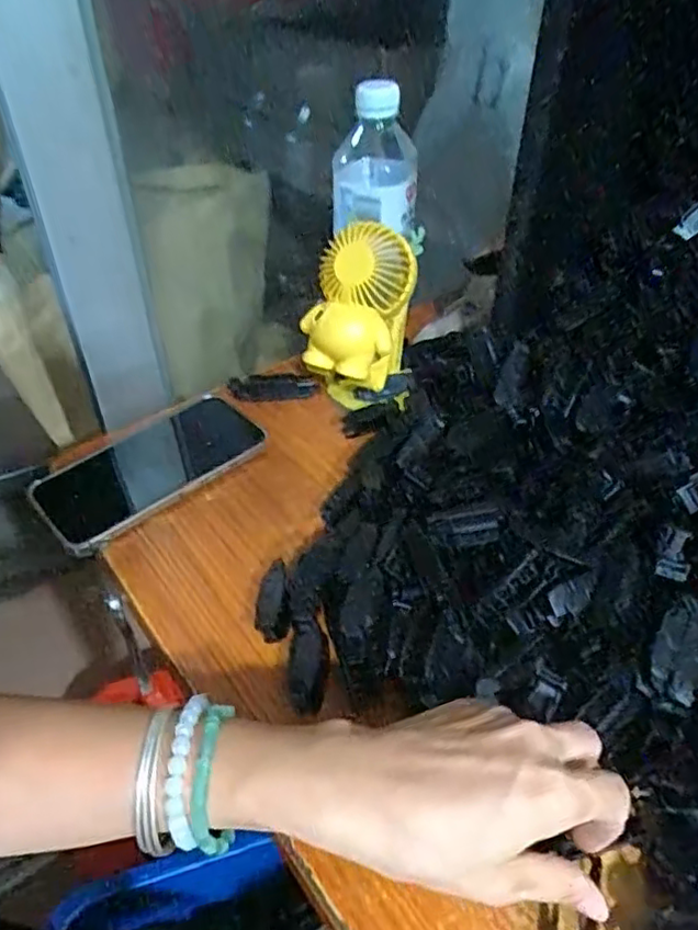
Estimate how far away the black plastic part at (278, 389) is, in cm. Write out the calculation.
Edge pixels: (228, 389), (319, 385)
Real size ≈ 7.7 cm
Size in the image = √((319 - 228)² + (389 - 385)²) = 91 px
Focal length ≈ 670 px
Distance = focal length × real size / size in the image = 670 × 7.7 / 91 = 56.7 cm
